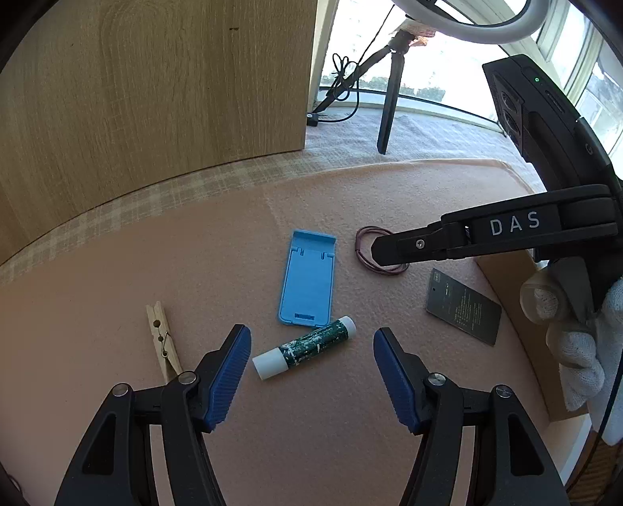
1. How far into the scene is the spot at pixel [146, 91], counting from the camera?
The camera is 152 millimetres from the spot at pixel [146, 91].
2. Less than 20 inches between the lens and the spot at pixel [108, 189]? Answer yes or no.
Yes
